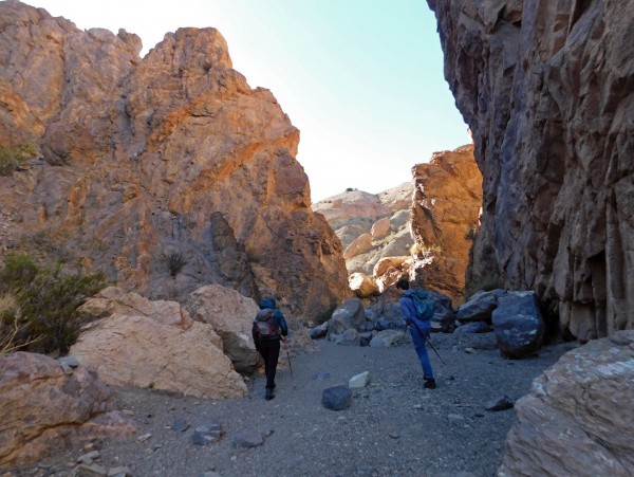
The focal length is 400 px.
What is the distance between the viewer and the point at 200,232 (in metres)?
19.1

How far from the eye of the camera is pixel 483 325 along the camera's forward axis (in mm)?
10594

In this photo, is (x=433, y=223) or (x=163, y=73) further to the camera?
(x=433, y=223)

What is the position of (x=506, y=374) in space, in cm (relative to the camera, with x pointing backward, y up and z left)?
(-641, -221, -308)

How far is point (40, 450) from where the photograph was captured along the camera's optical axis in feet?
13.4

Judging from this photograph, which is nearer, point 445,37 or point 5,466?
point 5,466

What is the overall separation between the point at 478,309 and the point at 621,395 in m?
9.17

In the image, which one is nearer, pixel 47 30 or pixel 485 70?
pixel 485 70

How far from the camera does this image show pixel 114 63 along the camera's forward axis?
96.7 feet

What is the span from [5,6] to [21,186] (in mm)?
19798

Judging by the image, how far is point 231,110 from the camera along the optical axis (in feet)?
74.8

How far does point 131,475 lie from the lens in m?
3.87

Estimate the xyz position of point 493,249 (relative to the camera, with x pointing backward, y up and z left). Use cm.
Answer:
(-1569, -42, -703)

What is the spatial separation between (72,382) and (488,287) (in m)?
14.3

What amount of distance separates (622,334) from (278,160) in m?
21.8

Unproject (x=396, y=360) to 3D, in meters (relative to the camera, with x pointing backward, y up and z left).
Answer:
(-8.84, -2.72, -1.79)

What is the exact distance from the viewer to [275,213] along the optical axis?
22.4 metres

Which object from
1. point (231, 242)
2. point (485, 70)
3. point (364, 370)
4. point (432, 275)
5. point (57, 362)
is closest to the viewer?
point (57, 362)

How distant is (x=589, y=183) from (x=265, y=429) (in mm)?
6163

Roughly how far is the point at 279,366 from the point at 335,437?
202 inches

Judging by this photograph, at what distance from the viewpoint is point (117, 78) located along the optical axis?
28438 millimetres

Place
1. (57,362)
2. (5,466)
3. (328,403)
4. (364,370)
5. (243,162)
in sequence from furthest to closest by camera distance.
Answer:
(243,162) → (364,370) → (328,403) → (57,362) → (5,466)

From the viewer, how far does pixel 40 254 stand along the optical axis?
51.3 ft
